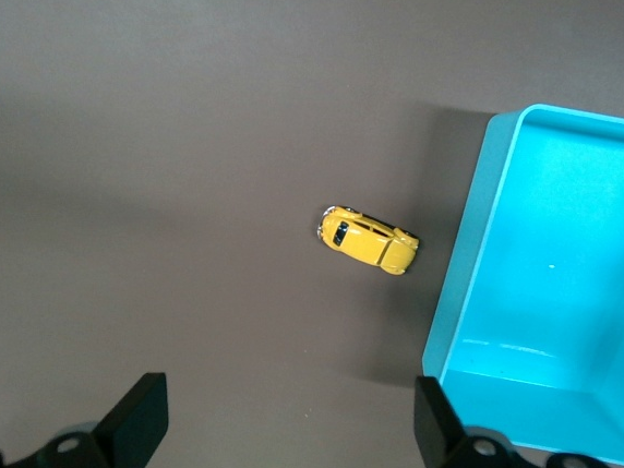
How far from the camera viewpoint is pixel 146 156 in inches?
18.11

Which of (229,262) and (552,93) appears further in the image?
(229,262)

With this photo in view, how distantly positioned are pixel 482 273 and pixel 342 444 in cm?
29.1

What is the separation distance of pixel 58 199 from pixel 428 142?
415mm

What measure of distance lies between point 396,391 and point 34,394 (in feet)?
1.571

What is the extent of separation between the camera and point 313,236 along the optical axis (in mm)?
473

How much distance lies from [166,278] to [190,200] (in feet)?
0.337

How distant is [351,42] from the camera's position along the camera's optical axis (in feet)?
1.344

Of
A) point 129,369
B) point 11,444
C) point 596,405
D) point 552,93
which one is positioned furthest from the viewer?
point 11,444

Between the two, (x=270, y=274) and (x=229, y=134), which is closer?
(x=229, y=134)

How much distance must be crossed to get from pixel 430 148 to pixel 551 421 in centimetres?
32.0

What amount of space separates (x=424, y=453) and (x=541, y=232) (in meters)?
0.388

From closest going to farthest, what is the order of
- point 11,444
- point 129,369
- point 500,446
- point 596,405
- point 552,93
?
point 500,446
point 552,93
point 596,405
point 129,369
point 11,444

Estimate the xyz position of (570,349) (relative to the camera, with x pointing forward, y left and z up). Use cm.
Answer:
(48.4, -30.2, -13.5)

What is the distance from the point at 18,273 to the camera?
0.515 metres

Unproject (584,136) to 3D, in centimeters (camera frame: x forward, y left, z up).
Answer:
(41.6, -27.5, 9.8)

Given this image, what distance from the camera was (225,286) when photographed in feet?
1.635

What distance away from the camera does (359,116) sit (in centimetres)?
43.0

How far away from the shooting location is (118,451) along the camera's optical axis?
0.116m

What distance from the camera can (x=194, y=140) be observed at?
45.1cm

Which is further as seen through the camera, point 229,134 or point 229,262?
point 229,262

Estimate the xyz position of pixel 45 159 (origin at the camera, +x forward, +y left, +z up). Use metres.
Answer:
(0.470, 0.295, 0.082)

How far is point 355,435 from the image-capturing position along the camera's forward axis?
547 millimetres
